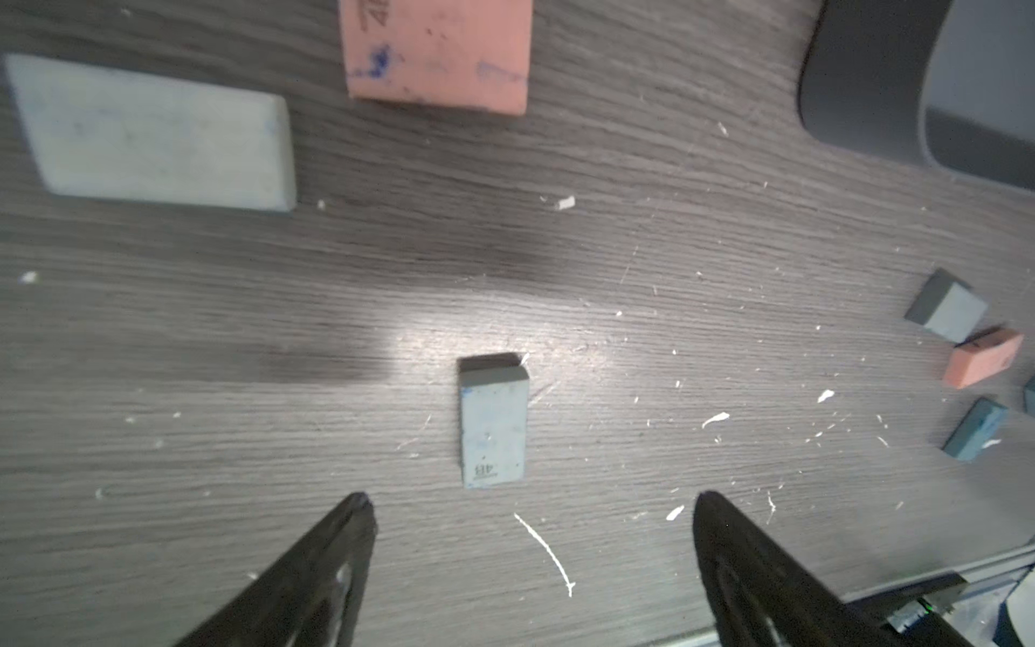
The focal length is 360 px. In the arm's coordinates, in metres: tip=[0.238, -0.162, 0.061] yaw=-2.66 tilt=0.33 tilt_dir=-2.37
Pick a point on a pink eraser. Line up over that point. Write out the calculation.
Pink eraser: at (443, 52)
Going straight down, the gripper lands at: (492, 417)
Error right in the image ≈ -0.008 m
Error up in the image ≈ 0.104 m
Image right, in the arm's axes = (cos(yaw), sin(yaw)) = (cos(-2.66), sin(-2.66)) = (-0.886, -0.463)
Image up, in the arm's axes = (-sin(yaw), cos(yaw)) = (0.463, -0.886)
Move = error right × image right + error up × image up = -0.008 × (-0.886, -0.463) + 0.104 × (0.463, -0.886) = (0.055, -0.088) m
Target = tip + move = (0.238, -0.162) + (0.055, -0.088) = (0.293, -0.250) m
Distance to move = √(0.055² + (-0.088)²) = 0.104 m
Lined up already (within 0.02 m)? 0.104 ≥ 0.02, so no
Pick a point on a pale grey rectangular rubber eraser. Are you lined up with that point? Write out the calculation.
Pale grey rectangular rubber eraser: at (494, 389)
Going straight down, the gripper lands at: (492, 417)
Error right in the image ≈ 0.002 m
Error up in the image ≈ 0.010 m
Image right, in the arm's axes = (cos(yaw), sin(yaw)) = (cos(-2.66), sin(-2.66)) = (-0.886, -0.463)
Image up, in the arm's axes = (-sin(yaw), cos(yaw)) = (0.463, -0.886)
Move = error right × image right + error up × image up = 0.002 × (-0.886, -0.463) + 0.010 × (0.463, -0.886) = (0.003, -0.010) m
Target = tip + move = (0.238, -0.162) + (0.003, -0.010) = (0.241, -0.172) m
Distance to move = √(0.003² + (-0.010)²) = 0.010 m
Lined up (within 0.02 m)? 0.010 < 0.02, so yes
